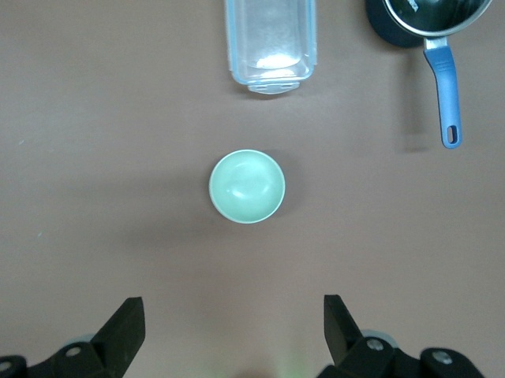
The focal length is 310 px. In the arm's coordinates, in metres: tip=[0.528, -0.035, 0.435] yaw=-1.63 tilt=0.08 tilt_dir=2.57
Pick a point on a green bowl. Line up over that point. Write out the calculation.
Green bowl: at (246, 184)
Where the gripper would land: (254, 181)
Offset right in the image ≈ -0.016 m
Offset up in the image ≈ -0.007 m
Image right, in the arm's axes = (cos(yaw), sin(yaw)) = (cos(-1.63), sin(-1.63)) = (-0.059, -0.998)
Image up, in the arm's axes = (-sin(yaw), cos(yaw)) = (0.998, -0.059)
Move = offset right × image right + offset up × image up = -0.016 × (-0.059, -0.998) + (-0.007) × (0.998, -0.059) = (-0.006, 0.016) m
New position = tip + move = (0.528, -0.035) + (-0.006, 0.016) = (0.522, -0.019) m
Length of the move = √((-0.006)² + 0.016²) = 0.017 m
Lined up already (within 0.02 m)? 0.017 < 0.02, so yes
